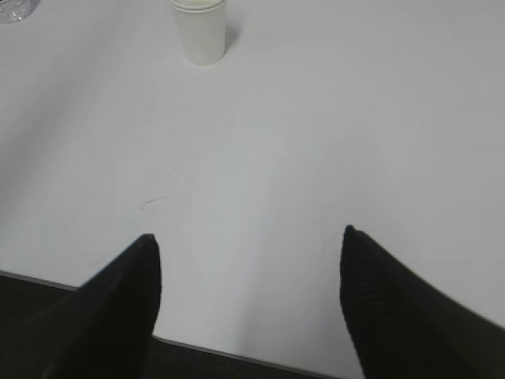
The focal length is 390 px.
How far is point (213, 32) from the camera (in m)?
0.482
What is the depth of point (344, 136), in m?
0.444
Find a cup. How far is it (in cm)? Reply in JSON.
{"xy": [200, 19], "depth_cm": 45.5}
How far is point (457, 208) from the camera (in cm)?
39.2
